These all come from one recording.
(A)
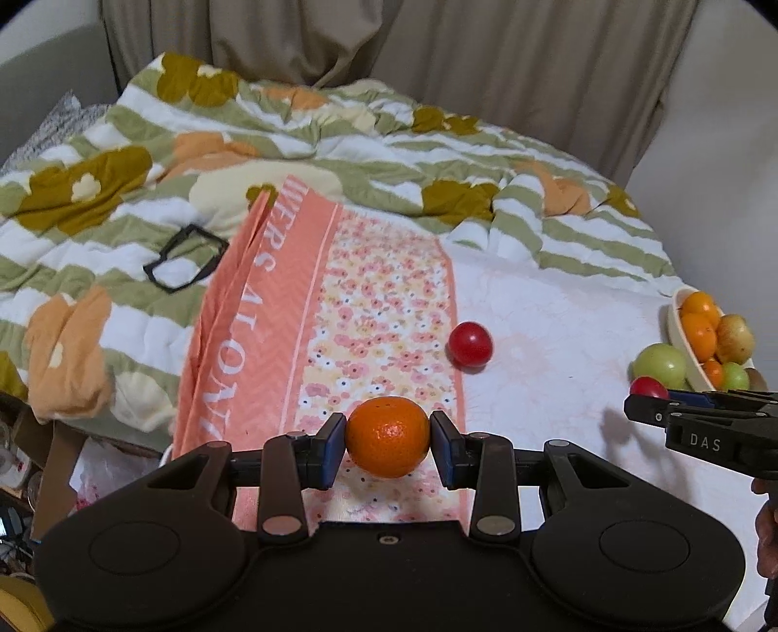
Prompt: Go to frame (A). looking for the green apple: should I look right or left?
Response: right

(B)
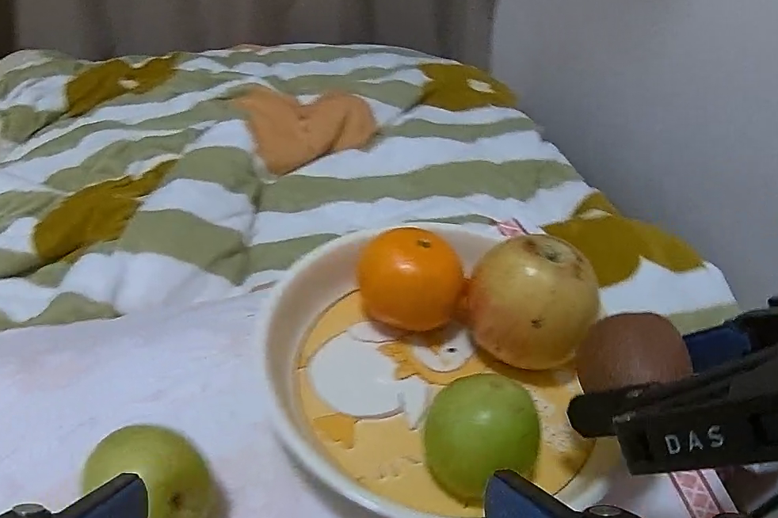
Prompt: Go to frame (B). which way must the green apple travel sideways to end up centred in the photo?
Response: right

